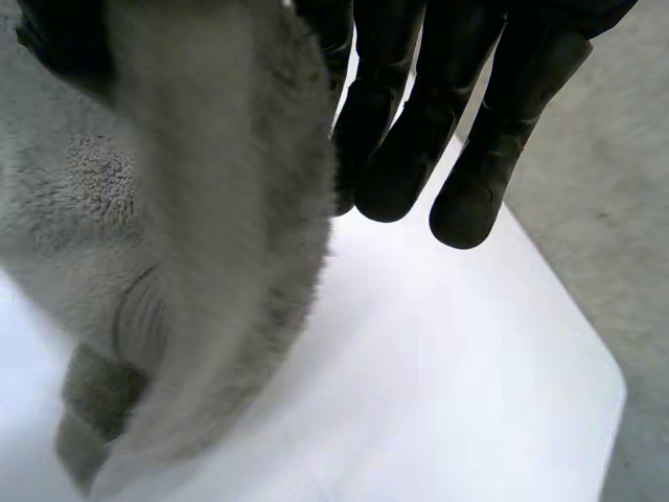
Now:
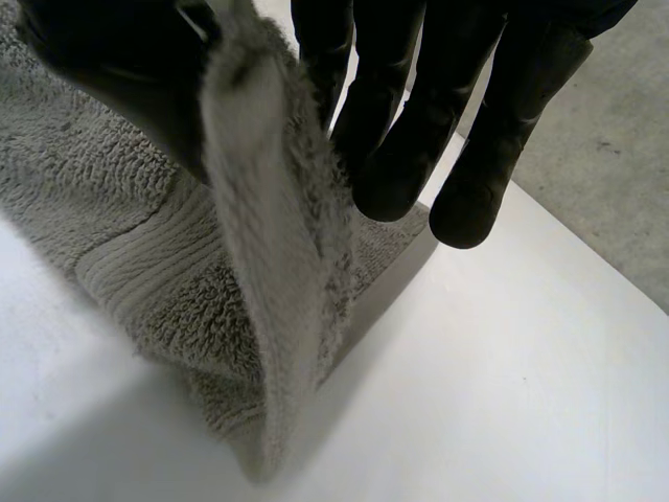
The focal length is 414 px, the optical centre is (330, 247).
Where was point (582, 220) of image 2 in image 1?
[570, 273]
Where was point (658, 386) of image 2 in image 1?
[570, 423]
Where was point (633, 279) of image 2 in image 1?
[601, 333]
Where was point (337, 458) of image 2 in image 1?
[304, 414]
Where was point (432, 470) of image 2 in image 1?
[361, 435]
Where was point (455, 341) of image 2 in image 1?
[407, 358]
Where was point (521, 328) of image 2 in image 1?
[464, 358]
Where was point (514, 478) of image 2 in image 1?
[415, 455]
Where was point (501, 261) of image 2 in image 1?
[471, 302]
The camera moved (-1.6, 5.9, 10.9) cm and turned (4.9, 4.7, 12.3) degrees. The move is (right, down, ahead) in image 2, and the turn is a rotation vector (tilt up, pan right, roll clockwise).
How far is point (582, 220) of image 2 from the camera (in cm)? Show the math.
Match in image 1: (570, 273)
Lens distortion: small
With the camera's turn undone = (570, 273) rotated by (-4.9, -4.7, -12.3) degrees = (531, 260)
Disparity in x = 531 - 582 = -51 px
Pixels from centre = 531 - 330 = 201 px
Depth = (focal length × move right - pixels from centre × move ahead) / disparity = (414 × (-1.6) - 201 × 10.9) / (-51) = (-662.4 - 2190.9) / (-51) = -2853.3 / (-51) = 55.9 cm
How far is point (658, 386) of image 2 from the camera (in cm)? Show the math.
Match in image 1: (570, 423)
Lens distortion: small
With the camera's turn undone = (570, 423) rotated by (-4.9, -4.7, -12.3) degrees = (569, 405)
Disparity in x = 569 - 658 = -89 px
Pixels from centre = 569 - 330 = 239 px
Depth = (focal length × move right - pixels from centre × move ahead) / disparity = (414 × (-1.6) - 239 × 10.9) / (-89) = (-662.4 - 2605.1) / (-89) = -3267.5 / (-89) = 36.7 cm
